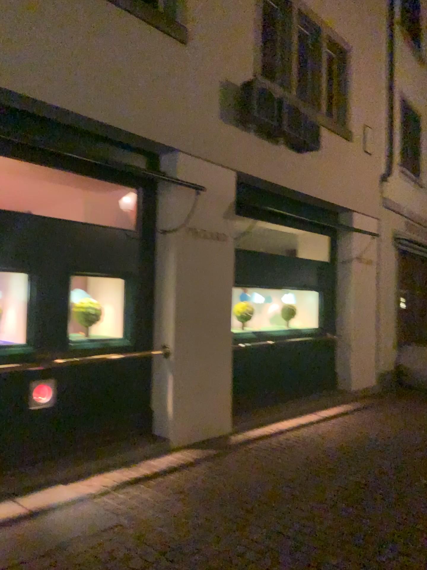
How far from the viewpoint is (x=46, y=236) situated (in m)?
4.22

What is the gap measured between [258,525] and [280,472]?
1070 millimetres

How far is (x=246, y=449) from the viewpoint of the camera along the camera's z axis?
496 centimetres

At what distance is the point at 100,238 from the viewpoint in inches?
184

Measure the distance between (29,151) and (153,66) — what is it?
159 cm

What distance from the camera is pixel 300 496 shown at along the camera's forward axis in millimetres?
3904

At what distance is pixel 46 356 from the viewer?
4.22 metres

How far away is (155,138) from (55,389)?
102 inches

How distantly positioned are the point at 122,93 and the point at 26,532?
3.65 meters

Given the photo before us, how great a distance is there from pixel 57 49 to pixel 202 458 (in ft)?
12.8

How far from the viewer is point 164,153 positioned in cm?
474

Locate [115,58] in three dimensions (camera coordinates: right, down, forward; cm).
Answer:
(-90, -204, 440)

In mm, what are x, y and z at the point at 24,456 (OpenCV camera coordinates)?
(-1582, 1492, 3996)

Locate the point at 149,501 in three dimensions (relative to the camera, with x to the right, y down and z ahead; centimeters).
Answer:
(-49, 170, 364)

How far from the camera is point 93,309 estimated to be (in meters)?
4.72

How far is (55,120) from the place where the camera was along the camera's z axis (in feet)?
13.2

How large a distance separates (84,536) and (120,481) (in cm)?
91

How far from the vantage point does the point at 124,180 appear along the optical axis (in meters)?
4.69

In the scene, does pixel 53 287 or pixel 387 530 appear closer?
pixel 387 530
